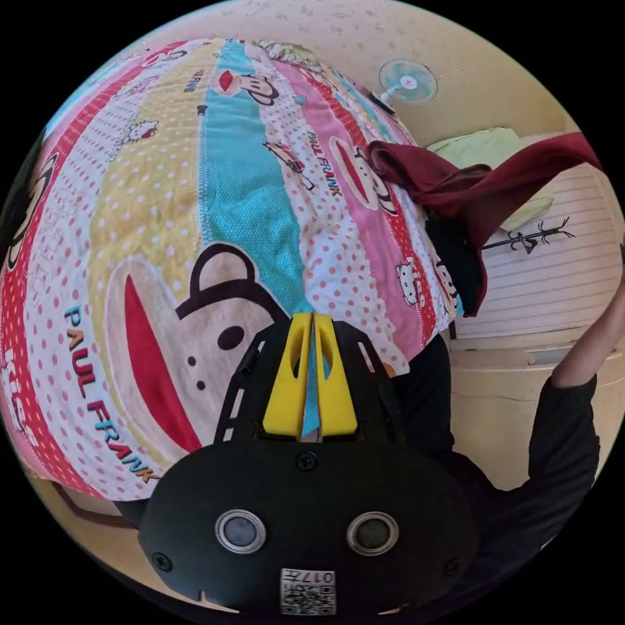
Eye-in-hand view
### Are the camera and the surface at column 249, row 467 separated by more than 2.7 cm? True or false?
True.

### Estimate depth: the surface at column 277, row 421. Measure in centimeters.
6.3

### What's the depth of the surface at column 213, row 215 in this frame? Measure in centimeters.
16.3

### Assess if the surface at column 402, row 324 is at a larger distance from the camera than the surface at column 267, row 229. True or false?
True.

